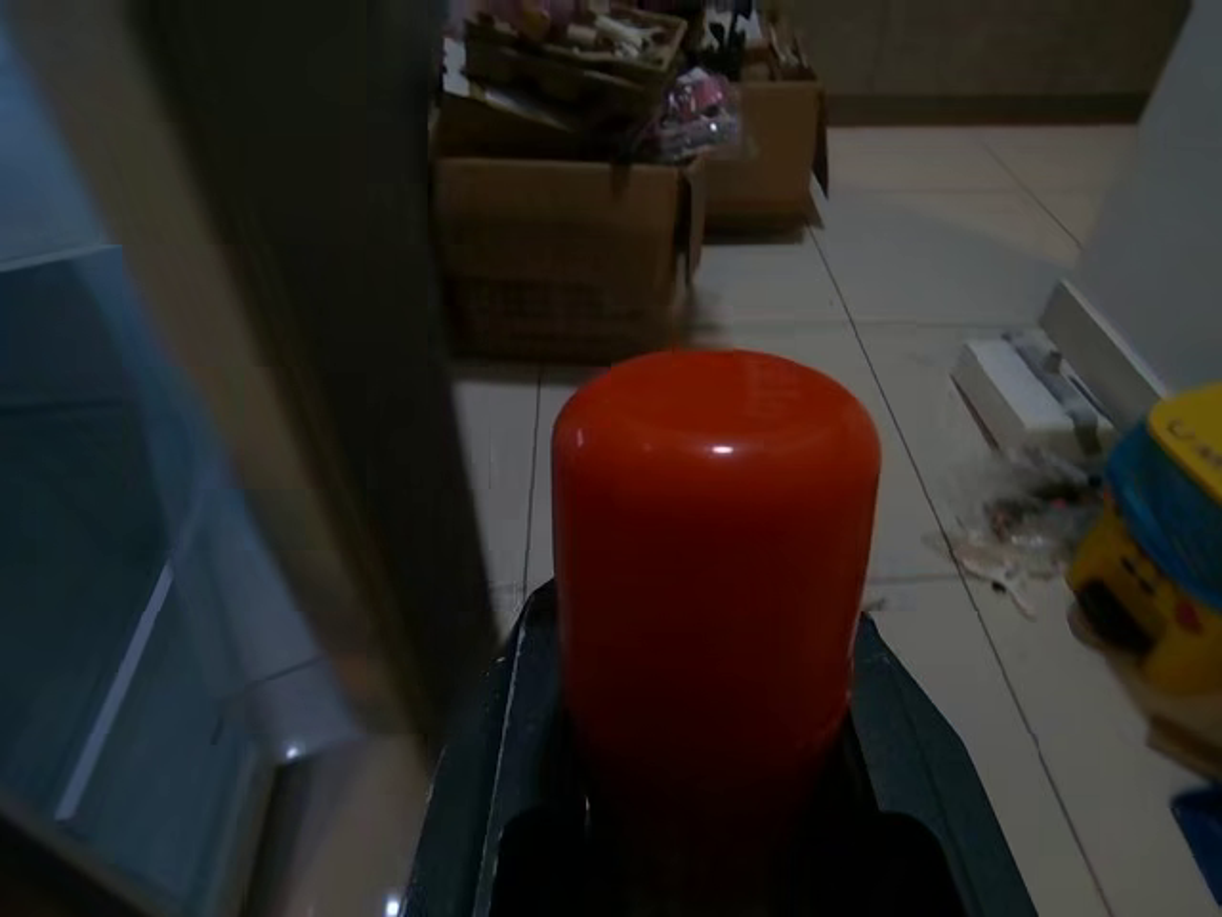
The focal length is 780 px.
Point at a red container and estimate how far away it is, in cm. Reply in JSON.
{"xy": [715, 472], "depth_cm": 5.8}
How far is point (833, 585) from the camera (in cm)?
6.2
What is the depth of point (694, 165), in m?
1.070
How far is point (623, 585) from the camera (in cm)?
6.1
